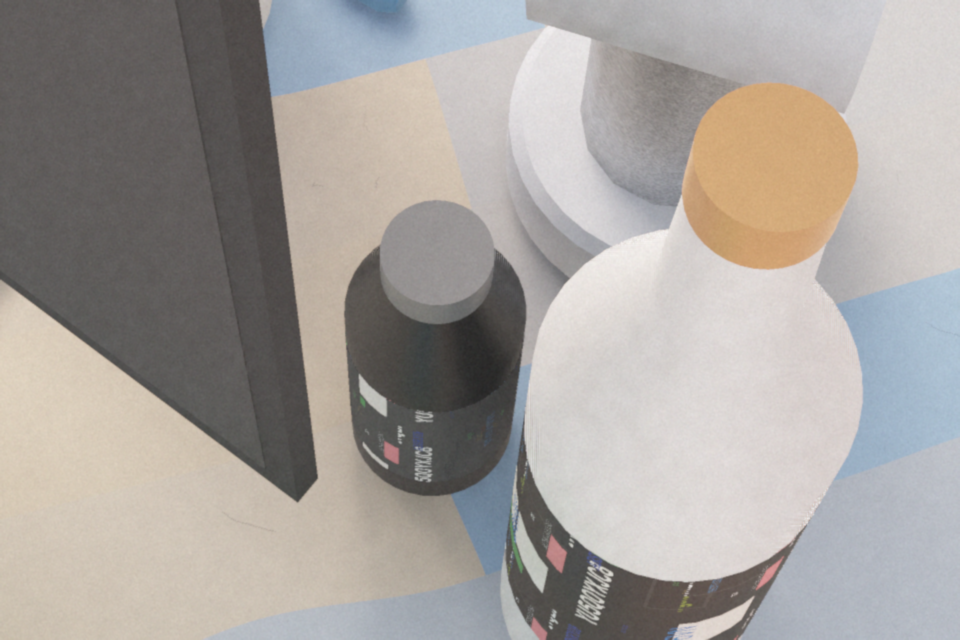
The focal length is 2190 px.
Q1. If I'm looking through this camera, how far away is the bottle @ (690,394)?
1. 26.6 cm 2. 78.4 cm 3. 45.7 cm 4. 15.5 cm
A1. 3

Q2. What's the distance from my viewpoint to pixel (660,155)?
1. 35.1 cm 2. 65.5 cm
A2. 2

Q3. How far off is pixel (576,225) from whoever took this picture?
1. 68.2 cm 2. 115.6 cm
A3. 1

